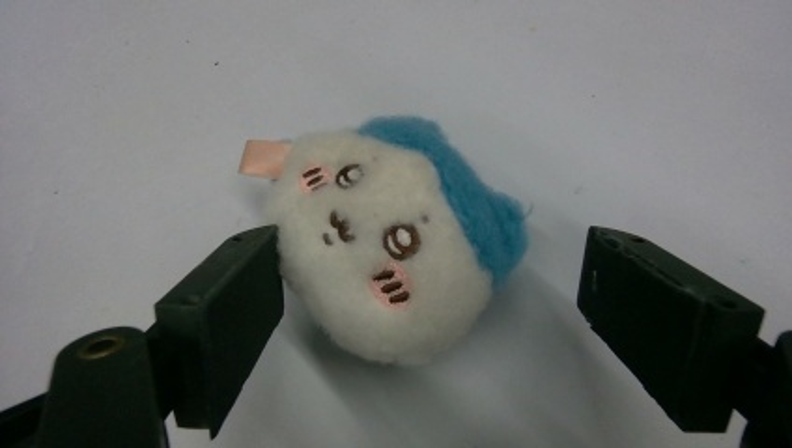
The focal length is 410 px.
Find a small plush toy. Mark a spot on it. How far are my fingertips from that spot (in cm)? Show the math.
Where the fingertips would meet: pixel (427, 247), depth ≈ 11.2 cm
Small plush toy: pixel (402, 238), depth ≈ 8.4 cm
Ahead = object depth - fingertip depth = 8.4 - 11.2 = -2.8 cm
Right of the fingertips ≈ -0.7 cm
Down from the fingertips ≈ -0.4 cm
Distance = √(ahead² + right² + down²) = √((-2.8)² + (-0.7)² + (-0.4)²) = 2.9 cm
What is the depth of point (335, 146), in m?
0.099
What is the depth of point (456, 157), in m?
0.096
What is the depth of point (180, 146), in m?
0.141
